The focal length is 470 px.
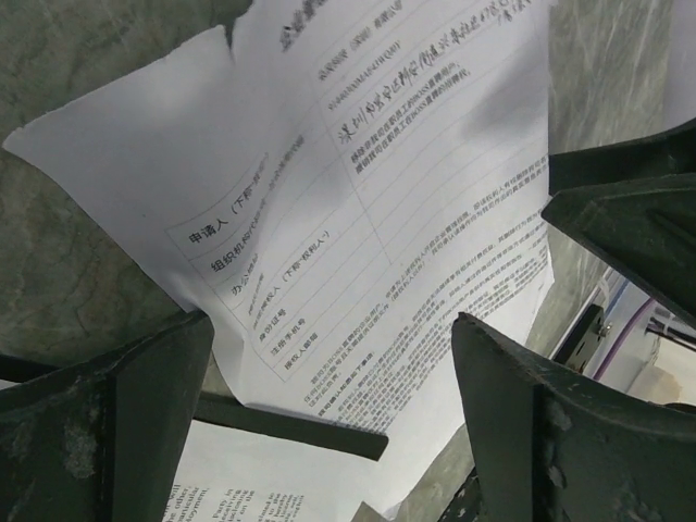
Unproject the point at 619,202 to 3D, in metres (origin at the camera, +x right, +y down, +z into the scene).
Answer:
(0.101, -0.022, 0.174)

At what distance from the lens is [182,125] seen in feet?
0.409

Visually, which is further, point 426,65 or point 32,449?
point 426,65

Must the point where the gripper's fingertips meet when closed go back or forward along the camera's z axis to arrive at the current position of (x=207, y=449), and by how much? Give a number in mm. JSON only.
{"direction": "forward", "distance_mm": 20}

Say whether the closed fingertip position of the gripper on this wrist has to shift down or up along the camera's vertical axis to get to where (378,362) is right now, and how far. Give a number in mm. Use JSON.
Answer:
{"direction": "down", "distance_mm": 32}

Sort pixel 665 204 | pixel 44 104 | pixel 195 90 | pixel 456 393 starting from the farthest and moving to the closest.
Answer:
pixel 456 393 > pixel 665 204 > pixel 195 90 > pixel 44 104

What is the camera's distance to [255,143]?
0.142 metres

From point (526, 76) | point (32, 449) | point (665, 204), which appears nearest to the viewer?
point (32, 449)

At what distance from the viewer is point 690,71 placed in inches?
16.28

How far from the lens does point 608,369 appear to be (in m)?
0.586

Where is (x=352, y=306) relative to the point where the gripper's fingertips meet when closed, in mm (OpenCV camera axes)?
(9, 1, 52)

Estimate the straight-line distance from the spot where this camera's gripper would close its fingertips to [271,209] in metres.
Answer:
0.040

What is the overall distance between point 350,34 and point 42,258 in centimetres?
11.1

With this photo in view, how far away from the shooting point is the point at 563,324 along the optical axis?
0.411 metres

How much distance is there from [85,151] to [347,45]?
87 mm

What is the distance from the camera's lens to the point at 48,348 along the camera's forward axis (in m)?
0.121

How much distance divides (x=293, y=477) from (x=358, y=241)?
0.111 m

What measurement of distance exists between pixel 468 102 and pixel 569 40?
0.089 meters

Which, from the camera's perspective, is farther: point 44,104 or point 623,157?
point 623,157

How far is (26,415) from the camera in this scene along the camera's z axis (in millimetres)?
67

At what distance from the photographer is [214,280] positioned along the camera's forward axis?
0.149 m

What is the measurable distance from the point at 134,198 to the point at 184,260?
0.024 metres

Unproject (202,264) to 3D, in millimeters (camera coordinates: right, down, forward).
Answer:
(-45, 1, 144)

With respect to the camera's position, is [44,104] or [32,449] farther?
[44,104]

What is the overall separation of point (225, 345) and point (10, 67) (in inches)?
3.88

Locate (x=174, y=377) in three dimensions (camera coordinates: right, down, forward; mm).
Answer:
(-45, 31, 122)

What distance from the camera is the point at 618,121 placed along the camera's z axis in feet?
1.099
